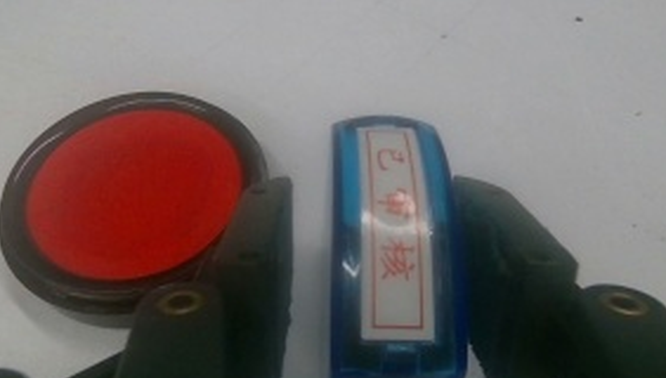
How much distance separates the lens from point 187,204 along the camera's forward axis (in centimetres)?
13.2

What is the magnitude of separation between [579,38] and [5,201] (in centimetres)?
19.7

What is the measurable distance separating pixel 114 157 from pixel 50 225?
2.5cm

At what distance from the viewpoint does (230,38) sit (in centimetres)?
18.8

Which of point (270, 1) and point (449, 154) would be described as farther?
point (270, 1)

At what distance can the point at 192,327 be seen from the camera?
0.216ft

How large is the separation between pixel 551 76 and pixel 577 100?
0.01 m

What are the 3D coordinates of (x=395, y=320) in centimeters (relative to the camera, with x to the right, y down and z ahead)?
(0.9, 2.0, 7.7)

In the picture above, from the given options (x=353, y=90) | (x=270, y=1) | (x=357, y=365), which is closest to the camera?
(x=357, y=365)

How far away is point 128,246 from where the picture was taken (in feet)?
0.41

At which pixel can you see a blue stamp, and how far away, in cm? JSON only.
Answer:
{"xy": [395, 265], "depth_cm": 8.0}

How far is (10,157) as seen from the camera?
0.15m

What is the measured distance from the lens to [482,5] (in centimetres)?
20.4

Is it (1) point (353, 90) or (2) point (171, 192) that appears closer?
(2) point (171, 192)

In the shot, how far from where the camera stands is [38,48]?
182 mm

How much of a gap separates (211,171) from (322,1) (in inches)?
3.86

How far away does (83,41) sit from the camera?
0.18 meters

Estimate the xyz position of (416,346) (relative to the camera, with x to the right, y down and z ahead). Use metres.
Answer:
(0.013, 0.024, 0.078)
